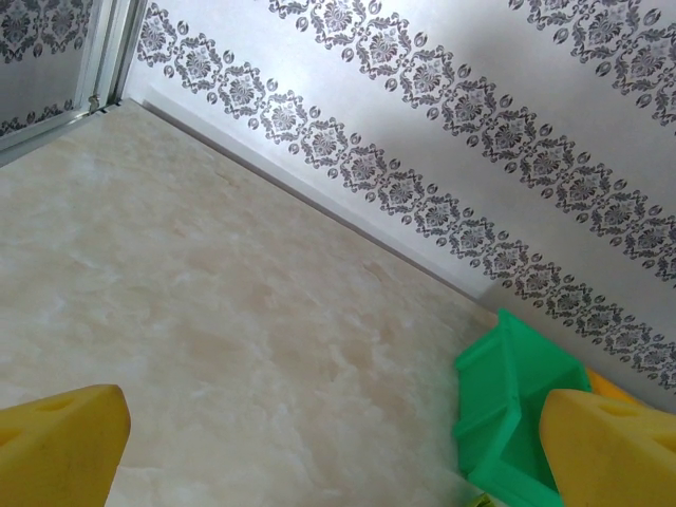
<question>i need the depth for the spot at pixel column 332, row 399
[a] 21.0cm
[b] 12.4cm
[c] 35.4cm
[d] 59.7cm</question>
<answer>[c] 35.4cm</answer>
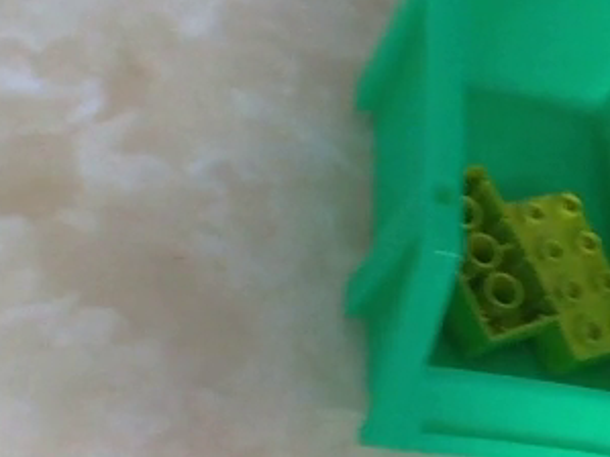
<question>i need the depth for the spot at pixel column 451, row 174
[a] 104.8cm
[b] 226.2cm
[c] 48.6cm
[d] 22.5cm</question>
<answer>[d] 22.5cm</answer>
